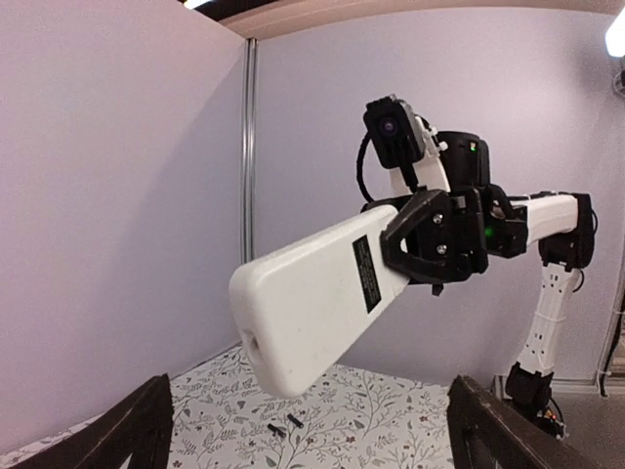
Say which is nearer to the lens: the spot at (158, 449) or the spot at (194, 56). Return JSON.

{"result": "spot at (158, 449)"}

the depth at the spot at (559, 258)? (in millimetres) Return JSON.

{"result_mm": 444}

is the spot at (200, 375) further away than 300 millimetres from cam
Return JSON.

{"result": true}

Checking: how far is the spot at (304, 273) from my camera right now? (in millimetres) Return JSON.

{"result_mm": 122}

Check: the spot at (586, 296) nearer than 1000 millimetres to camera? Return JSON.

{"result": true}

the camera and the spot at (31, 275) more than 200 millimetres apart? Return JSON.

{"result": true}

